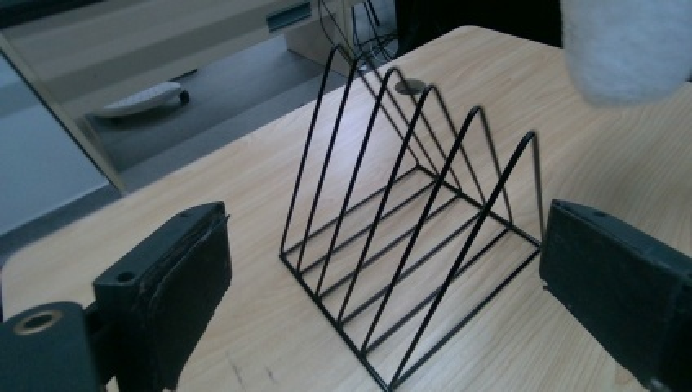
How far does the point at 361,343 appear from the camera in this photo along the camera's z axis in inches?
11.06

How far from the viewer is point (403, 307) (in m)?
0.298

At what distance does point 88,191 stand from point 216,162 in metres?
1.095

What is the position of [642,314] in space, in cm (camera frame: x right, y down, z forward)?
(5.5, 2.2, 6.6)

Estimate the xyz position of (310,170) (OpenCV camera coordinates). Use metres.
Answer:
(-0.043, -0.031, 0.431)

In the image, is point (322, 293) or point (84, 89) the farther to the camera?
point (84, 89)

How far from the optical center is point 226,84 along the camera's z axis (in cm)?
184.0

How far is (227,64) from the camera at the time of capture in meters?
1.998

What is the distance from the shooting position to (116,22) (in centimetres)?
107.5

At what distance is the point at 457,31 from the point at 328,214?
1.607 feet

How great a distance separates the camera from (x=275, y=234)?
36.8cm

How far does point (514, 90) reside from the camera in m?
0.505

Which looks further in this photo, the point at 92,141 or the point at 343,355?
the point at 92,141

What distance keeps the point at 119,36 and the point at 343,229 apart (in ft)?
3.774

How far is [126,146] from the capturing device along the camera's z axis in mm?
1545

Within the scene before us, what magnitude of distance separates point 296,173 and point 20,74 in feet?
3.452

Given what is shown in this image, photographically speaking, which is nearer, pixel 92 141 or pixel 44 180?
pixel 44 180

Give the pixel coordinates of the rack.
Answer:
(416, 237)
